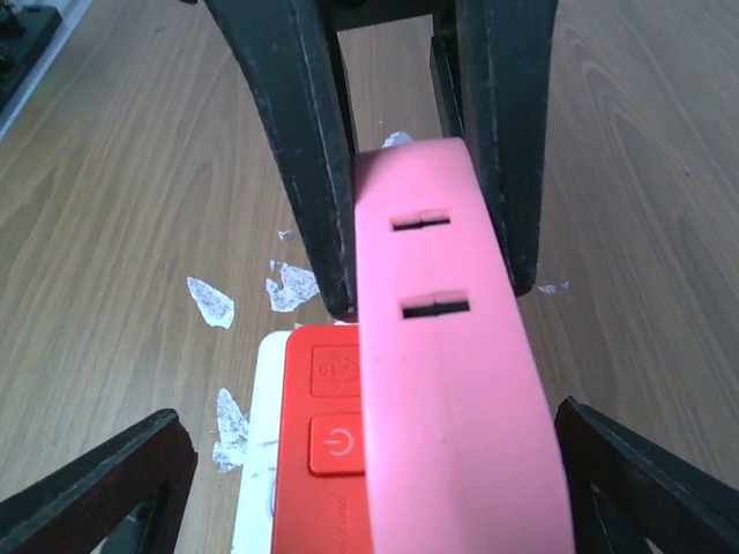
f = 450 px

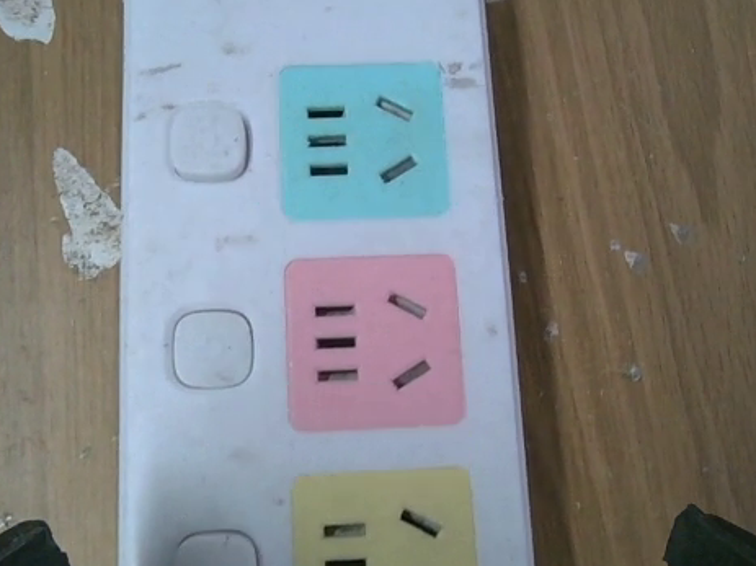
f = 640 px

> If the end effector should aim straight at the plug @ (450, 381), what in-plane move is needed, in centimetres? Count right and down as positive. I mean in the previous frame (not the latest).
[+0.7, -4.4]
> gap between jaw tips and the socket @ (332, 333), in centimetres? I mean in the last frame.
4.4
